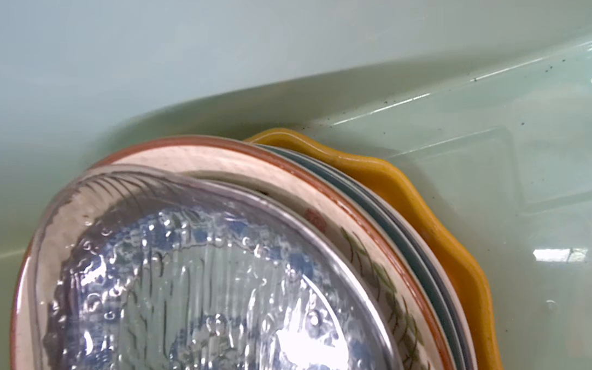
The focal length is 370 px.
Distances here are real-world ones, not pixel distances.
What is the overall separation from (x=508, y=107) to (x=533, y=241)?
0.180 ft

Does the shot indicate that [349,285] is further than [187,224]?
No

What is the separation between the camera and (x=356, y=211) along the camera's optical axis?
0.10 m

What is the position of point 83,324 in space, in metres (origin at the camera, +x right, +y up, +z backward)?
(-0.077, -0.050, -0.156)

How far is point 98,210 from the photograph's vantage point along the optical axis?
146 mm

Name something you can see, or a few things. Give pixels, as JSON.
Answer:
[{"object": "clear glass plate", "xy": [201, 335]}]

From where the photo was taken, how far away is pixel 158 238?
0.14 meters

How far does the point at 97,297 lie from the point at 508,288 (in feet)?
0.54

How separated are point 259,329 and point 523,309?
0.11 meters

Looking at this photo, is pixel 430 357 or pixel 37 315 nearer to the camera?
pixel 430 357

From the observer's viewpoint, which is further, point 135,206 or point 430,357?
point 135,206

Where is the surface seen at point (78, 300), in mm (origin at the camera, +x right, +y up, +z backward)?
(-77, -41, -155)

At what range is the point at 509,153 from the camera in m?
0.14

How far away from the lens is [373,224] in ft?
0.33

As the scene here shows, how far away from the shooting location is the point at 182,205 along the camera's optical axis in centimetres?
12.9

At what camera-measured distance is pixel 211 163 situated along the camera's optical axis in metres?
0.12

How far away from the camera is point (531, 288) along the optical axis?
0.455 feet

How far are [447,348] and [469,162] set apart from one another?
8.5cm
